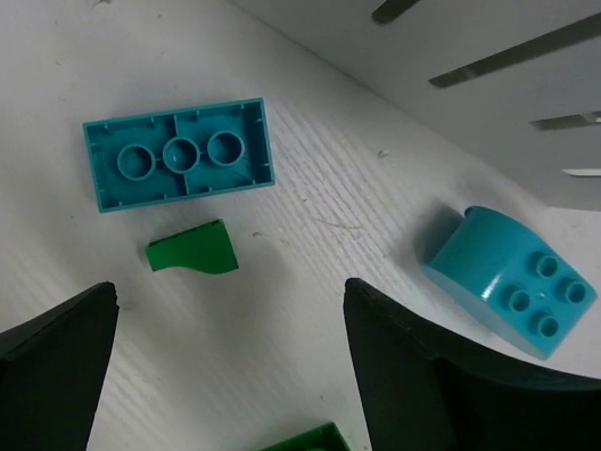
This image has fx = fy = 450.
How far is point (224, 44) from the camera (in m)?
0.178
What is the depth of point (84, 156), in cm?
17.6
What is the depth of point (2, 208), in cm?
17.4
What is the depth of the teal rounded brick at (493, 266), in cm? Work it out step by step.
True size ≈ 5.5 cm
Edge pixels: (453, 233), (570, 328)
Size in pixels = √((570 − 453)² + (328 − 233)²) = 151 px
Distance from the camera = focal length × true size ÷ size in pixels = 450 × 5.5 ÷ 151 = 16.4 cm
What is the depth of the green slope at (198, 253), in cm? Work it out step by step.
True size ≈ 3.1 cm
Edge pixels: (152, 269), (230, 243)
Size in pixels = √((230 − 152)² + (269 − 243)²) = 82 px
Distance from the camera = focal length × true size ÷ size in pixels = 450 × 3.1 ÷ 82 = 17.0 cm
